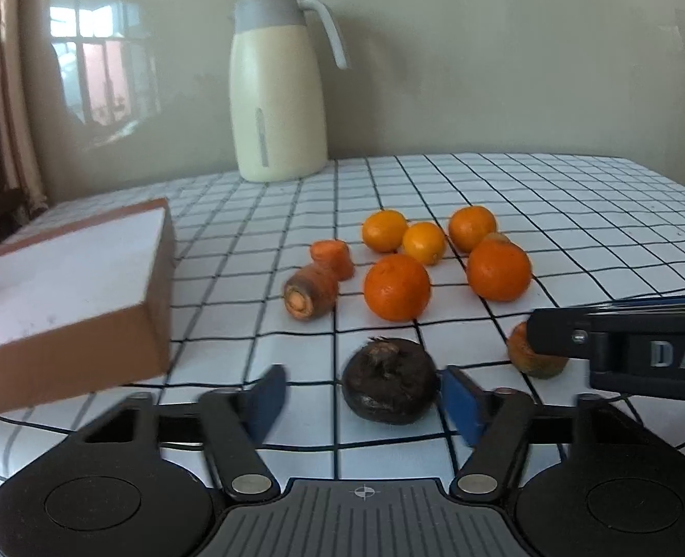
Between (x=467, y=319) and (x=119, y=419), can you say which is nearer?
(x=119, y=419)

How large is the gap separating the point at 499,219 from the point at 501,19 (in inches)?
16.87

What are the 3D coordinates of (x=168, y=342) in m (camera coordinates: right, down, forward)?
(-0.106, 0.039, 0.215)

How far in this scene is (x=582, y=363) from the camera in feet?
0.563

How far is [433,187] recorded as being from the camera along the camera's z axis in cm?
43.7

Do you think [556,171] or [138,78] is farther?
[138,78]

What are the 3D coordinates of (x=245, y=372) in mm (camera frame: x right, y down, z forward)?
(-51, 49, 194)

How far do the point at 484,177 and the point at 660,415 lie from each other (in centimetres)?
39.4

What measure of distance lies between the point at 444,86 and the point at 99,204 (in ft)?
1.974

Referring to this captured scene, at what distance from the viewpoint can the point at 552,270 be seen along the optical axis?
25.6 cm

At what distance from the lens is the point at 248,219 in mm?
396

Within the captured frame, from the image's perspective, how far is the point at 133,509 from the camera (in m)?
0.049

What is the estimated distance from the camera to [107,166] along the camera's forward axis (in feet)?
2.029

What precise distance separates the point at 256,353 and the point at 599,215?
1.207 feet

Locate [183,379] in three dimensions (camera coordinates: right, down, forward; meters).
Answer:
(-0.086, 0.054, 0.191)

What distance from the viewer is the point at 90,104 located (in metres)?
0.559

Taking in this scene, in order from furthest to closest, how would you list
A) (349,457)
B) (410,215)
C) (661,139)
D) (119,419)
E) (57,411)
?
(661,139) → (410,215) → (57,411) → (349,457) → (119,419)

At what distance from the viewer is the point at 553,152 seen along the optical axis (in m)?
0.610

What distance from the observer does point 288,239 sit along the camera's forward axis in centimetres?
34.1

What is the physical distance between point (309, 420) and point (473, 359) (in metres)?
0.088

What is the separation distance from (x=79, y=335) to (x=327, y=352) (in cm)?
13.5

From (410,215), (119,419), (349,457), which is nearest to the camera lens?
(119,419)

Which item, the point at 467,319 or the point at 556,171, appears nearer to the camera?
the point at 467,319
